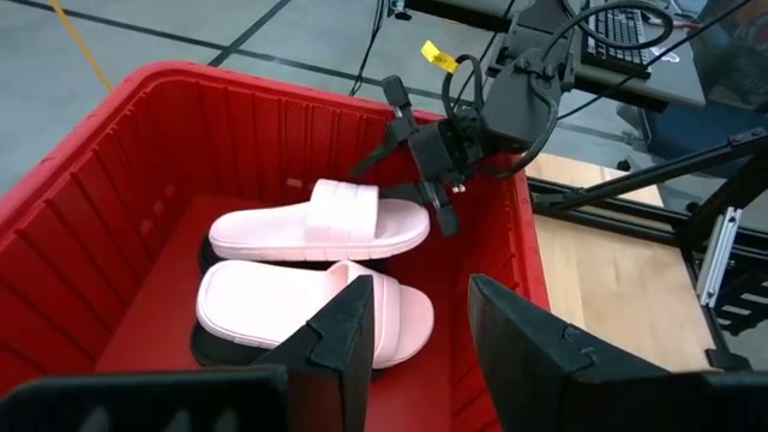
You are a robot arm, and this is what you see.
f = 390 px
Measured end to end, the pale slide located at (348, 226) is approximately 243 millimeters.
Measured across, the pale slide located at (348, 226) comes to 89 millimeters.
The distance from the camera to the pale slide located at (348, 226) is 403 millimeters.
